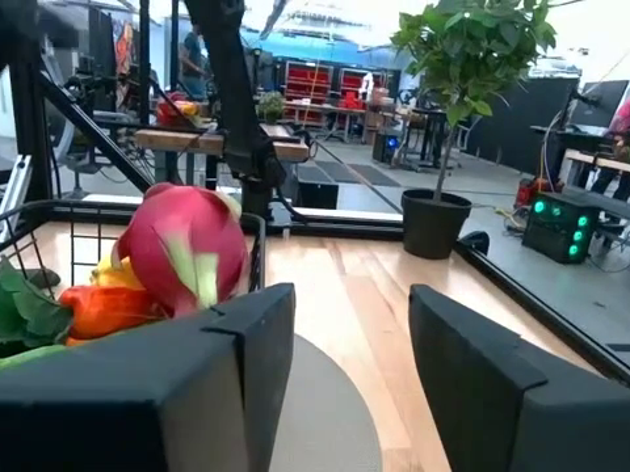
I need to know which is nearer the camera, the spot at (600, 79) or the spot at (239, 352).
The spot at (239, 352) is in front.

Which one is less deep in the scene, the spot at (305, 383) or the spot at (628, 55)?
That's the spot at (305, 383).

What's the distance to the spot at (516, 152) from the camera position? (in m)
4.78 m or so.

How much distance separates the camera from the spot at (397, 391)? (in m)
I'd estimate 0.39 m.

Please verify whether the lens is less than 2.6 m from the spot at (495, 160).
nope

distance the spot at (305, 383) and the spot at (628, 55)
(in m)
I get 4.73 m.

